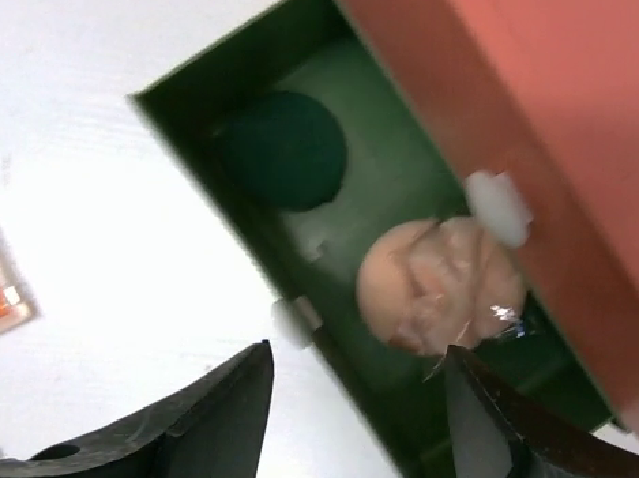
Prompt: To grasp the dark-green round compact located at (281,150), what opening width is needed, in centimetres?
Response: 5

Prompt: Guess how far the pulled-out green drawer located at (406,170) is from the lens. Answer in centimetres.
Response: 24

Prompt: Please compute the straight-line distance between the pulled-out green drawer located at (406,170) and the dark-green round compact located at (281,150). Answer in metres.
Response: 0.06

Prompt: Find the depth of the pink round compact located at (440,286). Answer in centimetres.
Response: 21

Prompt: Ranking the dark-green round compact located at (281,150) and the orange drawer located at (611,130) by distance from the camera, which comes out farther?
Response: dark-green round compact

